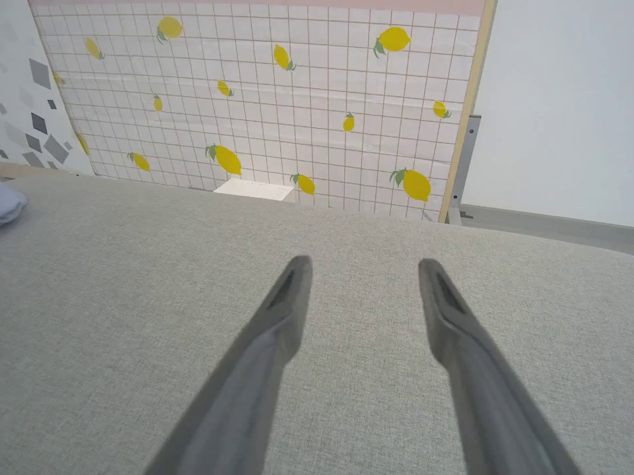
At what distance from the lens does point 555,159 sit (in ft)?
2.978

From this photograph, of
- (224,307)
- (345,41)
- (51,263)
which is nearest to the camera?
(224,307)

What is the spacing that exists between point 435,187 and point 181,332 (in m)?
0.776

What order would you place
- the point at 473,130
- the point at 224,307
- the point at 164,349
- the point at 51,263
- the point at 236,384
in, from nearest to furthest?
the point at 236,384 < the point at 164,349 < the point at 224,307 < the point at 51,263 < the point at 473,130

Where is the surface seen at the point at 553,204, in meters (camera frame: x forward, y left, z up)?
(0.980, -0.776, 0.110)

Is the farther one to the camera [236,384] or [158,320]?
[158,320]

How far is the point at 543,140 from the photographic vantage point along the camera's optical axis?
35.07 inches

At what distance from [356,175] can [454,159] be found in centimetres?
27.3

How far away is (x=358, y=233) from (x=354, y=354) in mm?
178

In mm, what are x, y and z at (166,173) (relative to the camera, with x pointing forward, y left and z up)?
(1159, 505, 219)

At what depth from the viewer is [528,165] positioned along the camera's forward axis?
943 mm

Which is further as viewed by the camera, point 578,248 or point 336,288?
point 578,248

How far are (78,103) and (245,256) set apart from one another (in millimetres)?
1114

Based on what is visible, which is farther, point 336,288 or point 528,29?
point 528,29

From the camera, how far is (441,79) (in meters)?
0.736

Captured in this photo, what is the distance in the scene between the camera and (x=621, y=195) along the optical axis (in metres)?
0.897

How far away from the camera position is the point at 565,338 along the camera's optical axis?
0.264 meters

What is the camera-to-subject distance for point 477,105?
0.901m

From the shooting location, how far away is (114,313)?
30.0cm

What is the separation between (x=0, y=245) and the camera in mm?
394

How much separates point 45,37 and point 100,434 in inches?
49.58

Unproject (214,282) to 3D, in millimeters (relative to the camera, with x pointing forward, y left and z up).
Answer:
(327, 97, -44)

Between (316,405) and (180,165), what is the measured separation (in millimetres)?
1065
